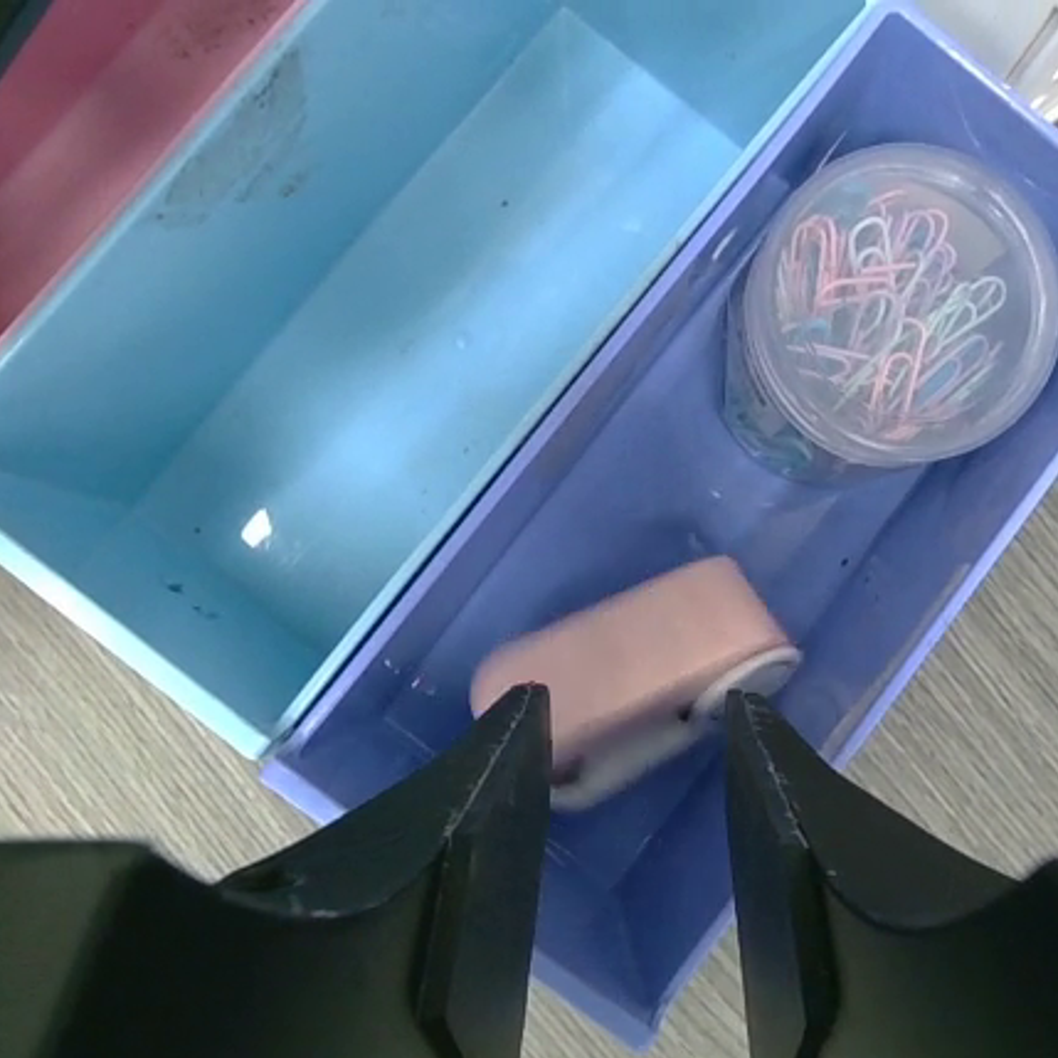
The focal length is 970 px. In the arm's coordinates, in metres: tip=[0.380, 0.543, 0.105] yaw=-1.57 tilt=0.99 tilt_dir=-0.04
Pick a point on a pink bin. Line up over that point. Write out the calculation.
Pink bin: at (109, 80)
Where the gripper would land: (630, 707)
Offset right in the image ≈ -0.124 m
Offset up in the image ≈ 0.146 m
Image right, in the arm's axes = (cos(yaw), sin(yaw)) = (cos(-1.57), sin(-1.57)) = (0.001, -1.000)
Image up, in the arm's axes = (-sin(yaw), cos(yaw)) = (1.000, 0.001)
Move = offset right * image right + offset up * image up = -0.124 * (0.001, -1.000) + 0.146 * (1.000, 0.001) = (0.146, 0.124) m
Target = tip + move = (0.380, 0.543) + (0.146, 0.124) = (0.526, 0.667) m
Length of the move = sqrt(0.146^2 + 0.124^2) = 0.192 m
Lined up before moving (within 0.02 m)? 0.192 >= 0.02, so no
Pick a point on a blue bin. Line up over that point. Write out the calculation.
Blue bin: at (630, 487)
Where the gripper would land: (630, 707)
Offset right in the image ≈ 0.002 m
Offset up in the image ≈ 0.052 m
Image right, in the arm's axes = (cos(yaw), sin(yaw)) = (cos(-1.57), sin(-1.57)) = (0.001, -1.000)
Image up, in the arm's axes = (-sin(yaw), cos(yaw)) = (1.000, 0.001)
Move = offset right * image right + offset up * image up = 0.002 * (0.001, -1.000) + 0.052 * (1.000, 0.001) = (0.052, -0.002) m
Target = tip + move = (0.380, 0.543) + (0.052, -0.002) = (0.432, 0.541) m
Length of the move = sqrt(0.052^2 + (-0.002)^2) = 0.052 m
Lined up before moving (within 0.02 m)? 0.052 >= 0.02, so no
